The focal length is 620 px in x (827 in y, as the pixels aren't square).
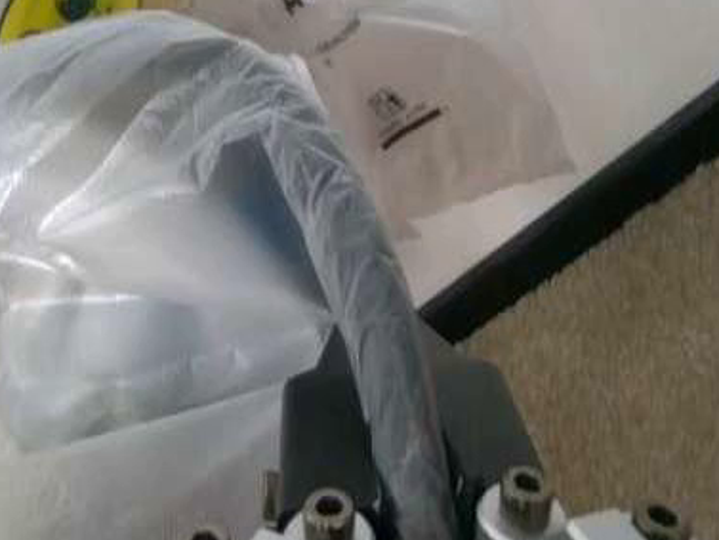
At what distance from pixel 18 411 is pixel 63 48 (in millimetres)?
73

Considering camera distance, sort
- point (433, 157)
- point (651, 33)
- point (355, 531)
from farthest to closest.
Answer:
1. point (651, 33)
2. point (433, 157)
3. point (355, 531)

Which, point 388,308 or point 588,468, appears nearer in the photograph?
point 388,308

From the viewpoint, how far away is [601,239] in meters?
0.538

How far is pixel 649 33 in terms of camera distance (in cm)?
45.2

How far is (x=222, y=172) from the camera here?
12.7cm

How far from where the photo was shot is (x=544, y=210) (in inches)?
20.58

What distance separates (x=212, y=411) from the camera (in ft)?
0.485

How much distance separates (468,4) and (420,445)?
7.79 inches

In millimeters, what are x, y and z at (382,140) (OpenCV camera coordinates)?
(11, -49, 325)

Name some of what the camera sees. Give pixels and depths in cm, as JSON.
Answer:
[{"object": "garbage bag", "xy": [86, 229], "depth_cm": 14.1}]

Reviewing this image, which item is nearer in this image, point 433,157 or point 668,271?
point 433,157

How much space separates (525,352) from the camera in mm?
537

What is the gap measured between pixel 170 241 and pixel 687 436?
414mm

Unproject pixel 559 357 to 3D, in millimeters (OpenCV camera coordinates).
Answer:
(164, 55, 518)

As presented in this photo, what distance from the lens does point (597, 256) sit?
536mm

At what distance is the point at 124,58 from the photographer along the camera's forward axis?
0.419 ft

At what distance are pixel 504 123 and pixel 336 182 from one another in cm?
19.1
